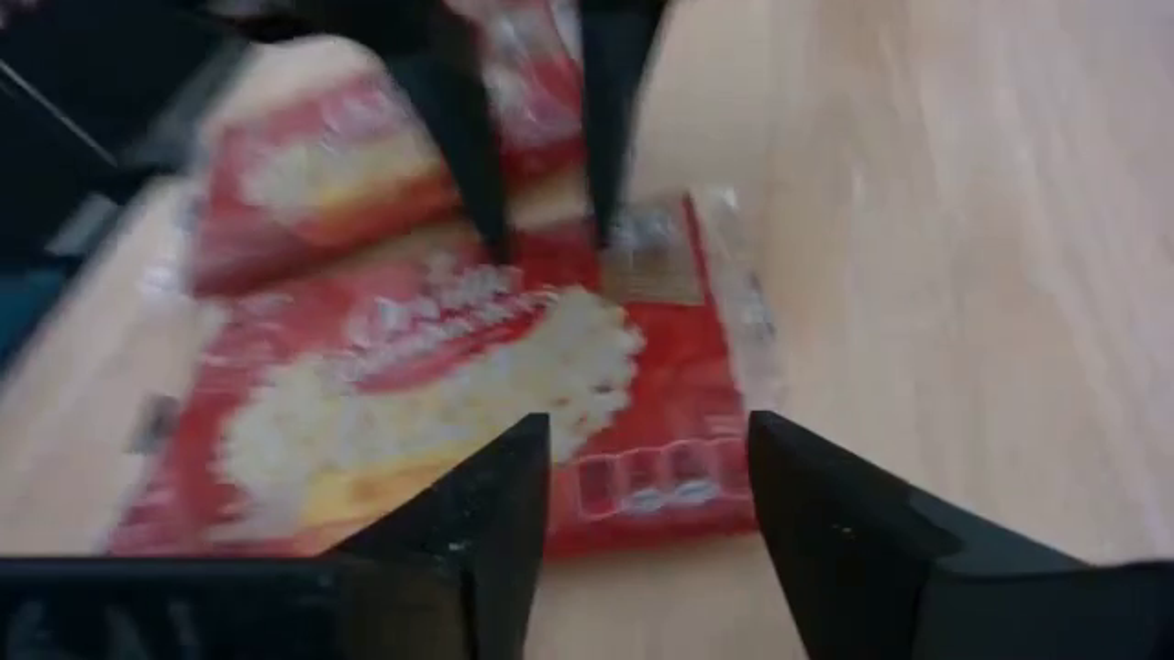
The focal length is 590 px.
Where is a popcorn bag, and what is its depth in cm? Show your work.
Location: (386, 358)
Edge pixels: (171, 437), (773, 356)
Apparent size = sqrt((773 - 171)^2 + (437 - 356)^2) = 607 px
Actual size: about 16.9 cm
Distance from the camera = focal length * actual size / apparent size = 590 * 16.9 / 607 = 16.4 cm
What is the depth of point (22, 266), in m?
0.275
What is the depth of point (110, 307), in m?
0.239
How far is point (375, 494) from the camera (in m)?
0.143
